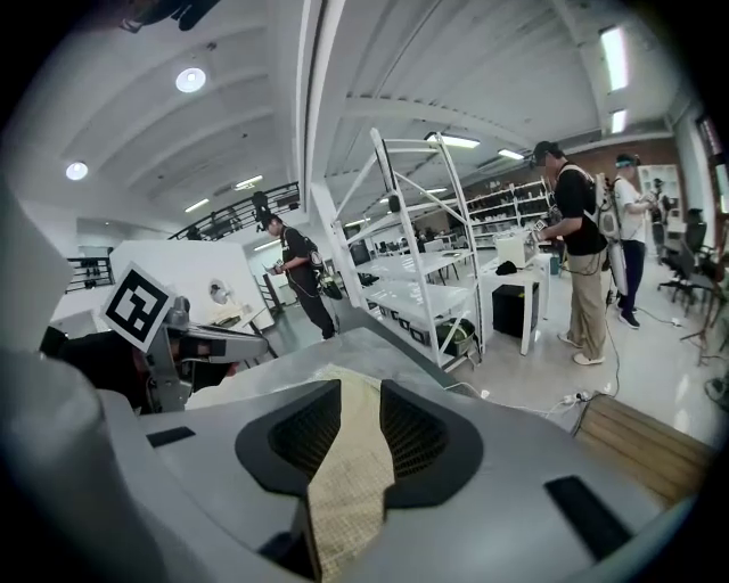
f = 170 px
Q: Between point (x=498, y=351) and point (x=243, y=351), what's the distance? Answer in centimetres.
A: The direct distance between point (x=498, y=351) and point (x=243, y=351) works out to 193.6 centimetres.
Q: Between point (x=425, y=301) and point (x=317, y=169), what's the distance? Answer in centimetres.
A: The direct distance between point (x=425, y=301) and point (x=317, y=169) works out to 240.3 centimetres.
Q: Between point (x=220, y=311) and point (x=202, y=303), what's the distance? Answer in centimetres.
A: The direct distance between point (x=220, y=311) and point (x=202, y=303) works out to 46.1 centimetres.
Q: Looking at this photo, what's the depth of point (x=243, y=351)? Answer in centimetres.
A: The camera is separated from point (x=243, y=351) by 19.1 centimetres.
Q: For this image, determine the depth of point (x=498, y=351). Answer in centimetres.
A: The distance from the camera to point (x=498, y=351) is 135.3 centimetres.
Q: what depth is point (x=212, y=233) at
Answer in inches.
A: Relative to the camera, point (x=212, y=233) sits at a depth of 162.9 inches.
